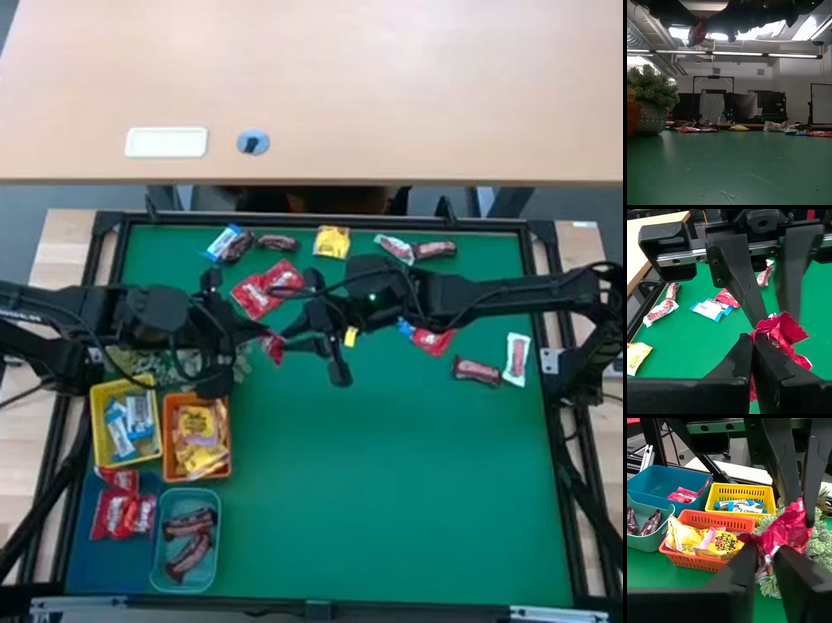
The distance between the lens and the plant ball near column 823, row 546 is 22 centimeters.
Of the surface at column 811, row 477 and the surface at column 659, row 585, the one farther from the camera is the surface at column 659, row 585.
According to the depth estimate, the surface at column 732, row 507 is 43 centimeters from the camera.
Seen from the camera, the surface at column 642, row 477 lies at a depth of 49 centimeters.
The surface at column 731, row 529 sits 40 centimeters from the camera.
